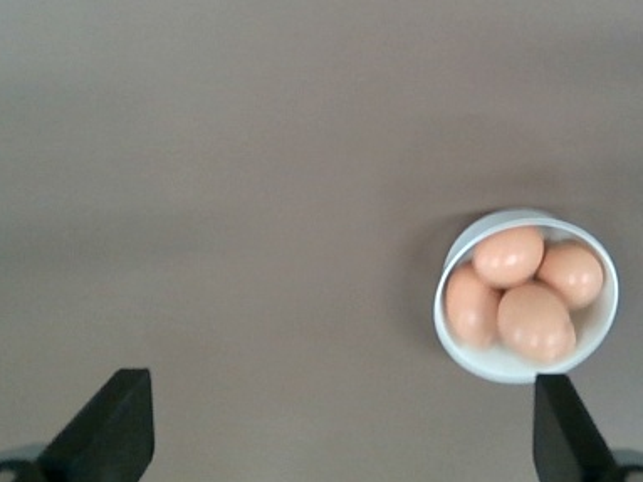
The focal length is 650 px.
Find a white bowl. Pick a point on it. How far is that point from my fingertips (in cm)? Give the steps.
Where the fingertips would meet: pixel (349, 387), depth ≈ 16.4 cm
White bowl: pixel (497, 365), depth ≈ 43.0 cm
Forward = object depth - fingertip depth = 43.0 - 16.4 = 26.6 cm
Right of the fingertips ≈ 8.1 cm
Down from the fingertips ≈ 8.3 cm
Distance = sqrt(forward^2 + right^2 + down^2) = sqrt(26.6^2 + 8.1^2 + 8.3^2) = 29.0 cm
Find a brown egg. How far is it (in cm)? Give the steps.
Location: (534, 324)
Edge pixels: (516, 287), (553, 362)
Apparent size = sqrt((553 - 516)^2 + (362 - 287)^2) = 84 px
Physical size ≈ 4.9 cm
Depth = focal length * physical size / apparent size = 650 * 4.9 / 84 = 37.9 cm
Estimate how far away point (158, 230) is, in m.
0.436
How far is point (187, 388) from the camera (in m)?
0.476
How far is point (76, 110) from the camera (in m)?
0.407
